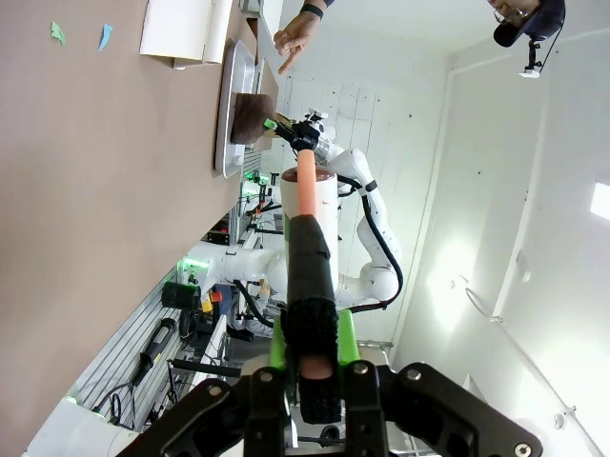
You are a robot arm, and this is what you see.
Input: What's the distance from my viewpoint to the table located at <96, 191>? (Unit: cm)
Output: Its depth is about 32.0 cm.
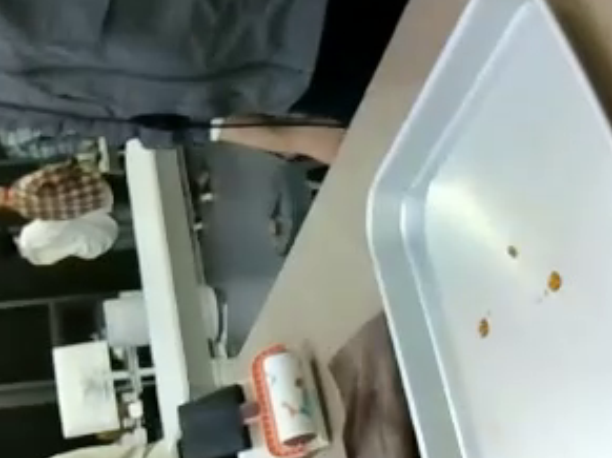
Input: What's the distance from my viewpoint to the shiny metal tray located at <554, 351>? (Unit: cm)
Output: Its depth is about 44.0 cm.
